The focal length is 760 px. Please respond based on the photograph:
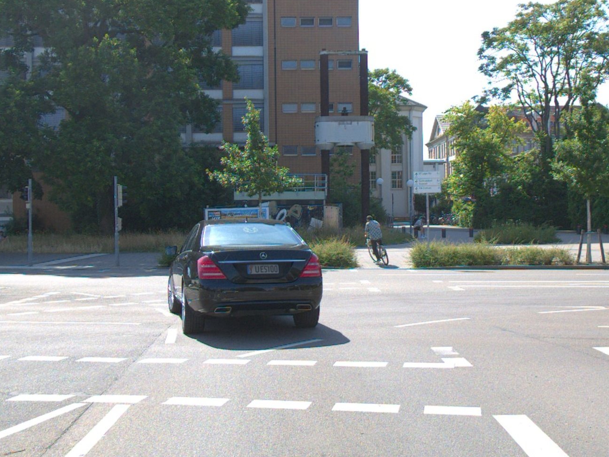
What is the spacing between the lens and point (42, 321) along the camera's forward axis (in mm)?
12507

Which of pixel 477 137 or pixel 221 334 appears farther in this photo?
pixel 477 137

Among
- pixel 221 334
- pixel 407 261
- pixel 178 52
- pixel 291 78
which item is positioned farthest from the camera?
pixel 291 78

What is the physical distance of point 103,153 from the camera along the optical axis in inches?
1530

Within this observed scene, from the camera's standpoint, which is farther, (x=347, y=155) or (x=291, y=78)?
(x=291, y=78)

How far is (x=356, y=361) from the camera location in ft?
26.1

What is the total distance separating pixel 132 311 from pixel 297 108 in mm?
54520

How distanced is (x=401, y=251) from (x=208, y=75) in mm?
19474

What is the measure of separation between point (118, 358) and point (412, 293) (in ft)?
29.9

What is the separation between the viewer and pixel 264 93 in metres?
67.0

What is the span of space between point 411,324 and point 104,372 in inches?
184

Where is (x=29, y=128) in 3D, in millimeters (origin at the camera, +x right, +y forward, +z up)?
(-13610, 38052, 4721)

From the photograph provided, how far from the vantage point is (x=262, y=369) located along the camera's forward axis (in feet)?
25.3

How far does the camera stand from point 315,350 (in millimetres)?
8842

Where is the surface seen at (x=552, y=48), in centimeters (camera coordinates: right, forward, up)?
(1929, 5825, 1331)

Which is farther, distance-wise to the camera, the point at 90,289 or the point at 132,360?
the point at 90,289

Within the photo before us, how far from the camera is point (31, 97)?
128ft

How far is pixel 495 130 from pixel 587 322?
5840 cm

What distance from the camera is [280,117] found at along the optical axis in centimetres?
6701

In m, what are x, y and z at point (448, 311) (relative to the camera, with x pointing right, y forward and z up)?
(2.37, 12.50, -1.30)

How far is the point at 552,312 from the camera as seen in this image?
12.1 m

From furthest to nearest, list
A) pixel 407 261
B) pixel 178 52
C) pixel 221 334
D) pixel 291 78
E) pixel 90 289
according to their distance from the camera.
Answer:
pixel 291 78, pixel 178 52, pixel 407 261, pixel 90 289, pixel 221 334

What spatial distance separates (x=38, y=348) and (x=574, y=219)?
150 feet
